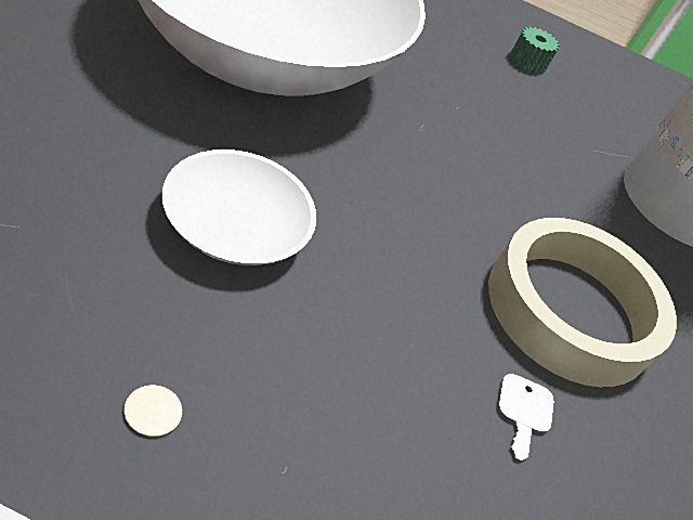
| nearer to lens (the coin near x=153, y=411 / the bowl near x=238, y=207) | coin |
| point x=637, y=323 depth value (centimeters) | 44.0 |
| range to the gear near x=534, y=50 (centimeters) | 58.4 |
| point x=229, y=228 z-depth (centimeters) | 39.5 |
